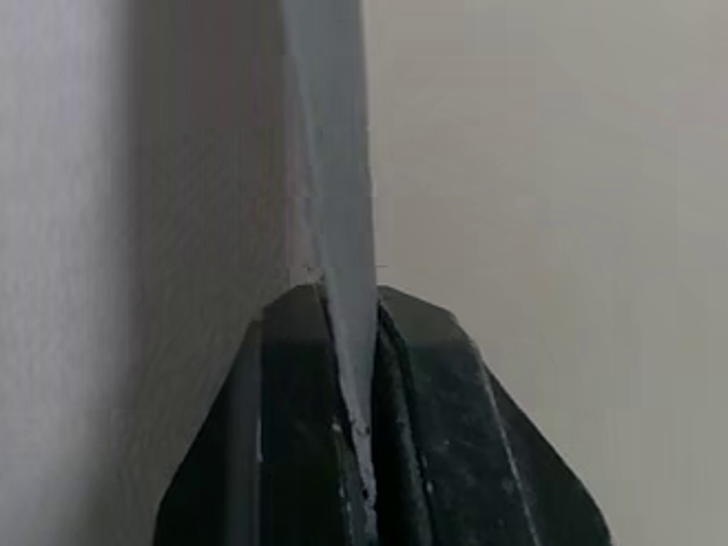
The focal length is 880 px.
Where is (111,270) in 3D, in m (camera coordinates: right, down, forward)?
(-0.029, 0.000, 0.099)

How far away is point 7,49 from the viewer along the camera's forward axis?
0.107 metres

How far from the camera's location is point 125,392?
0.306ft

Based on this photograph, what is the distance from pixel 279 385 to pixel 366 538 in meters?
0.014

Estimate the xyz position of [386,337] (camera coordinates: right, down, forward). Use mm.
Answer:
(2, 6, 76)

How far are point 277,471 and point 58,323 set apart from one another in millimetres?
43

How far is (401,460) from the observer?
2.61 inches

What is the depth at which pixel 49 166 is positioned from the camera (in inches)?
4.04

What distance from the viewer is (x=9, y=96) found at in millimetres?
105

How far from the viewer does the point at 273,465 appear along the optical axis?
65mm

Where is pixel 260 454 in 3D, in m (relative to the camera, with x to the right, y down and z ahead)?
(-0.008, 0.014, 0.065)

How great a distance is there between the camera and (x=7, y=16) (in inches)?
4.30

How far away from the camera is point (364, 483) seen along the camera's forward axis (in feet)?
0.227

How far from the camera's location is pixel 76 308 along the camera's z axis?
9.7cm
